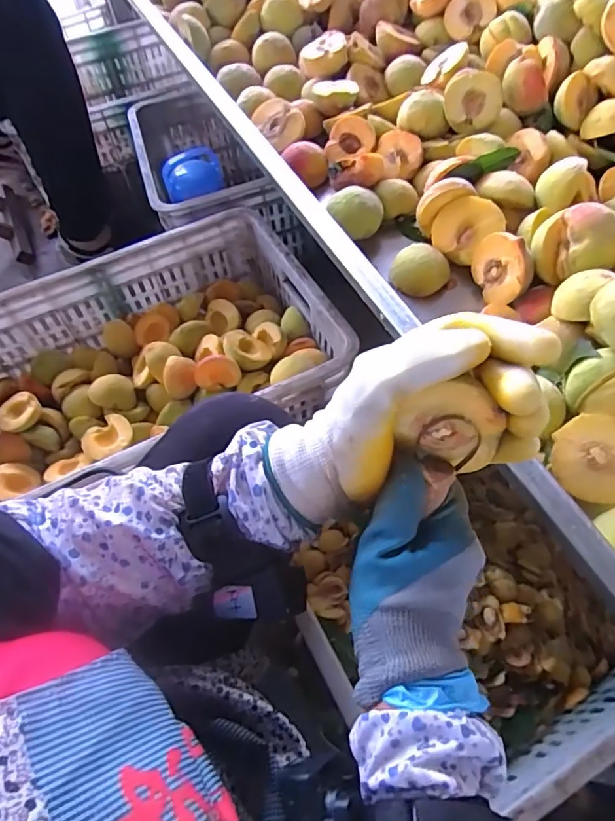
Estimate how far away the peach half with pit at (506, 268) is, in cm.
47.7
